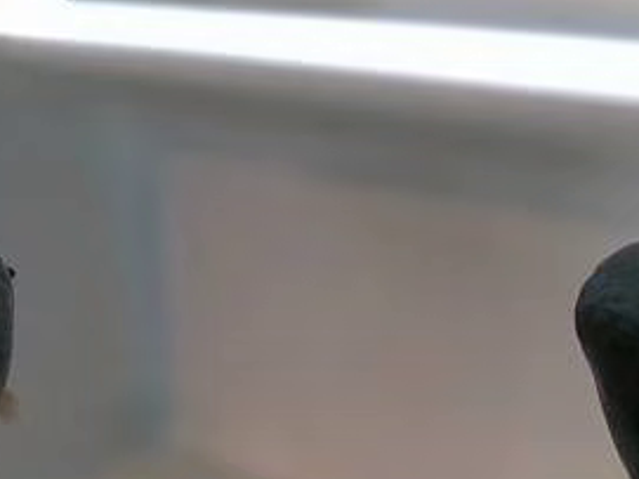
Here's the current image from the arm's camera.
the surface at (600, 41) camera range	8.4 in
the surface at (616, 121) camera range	8.5 in
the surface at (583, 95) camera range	8.0 in
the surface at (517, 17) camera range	8.9 in
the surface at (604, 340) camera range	3.9 in
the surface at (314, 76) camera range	9.7 in
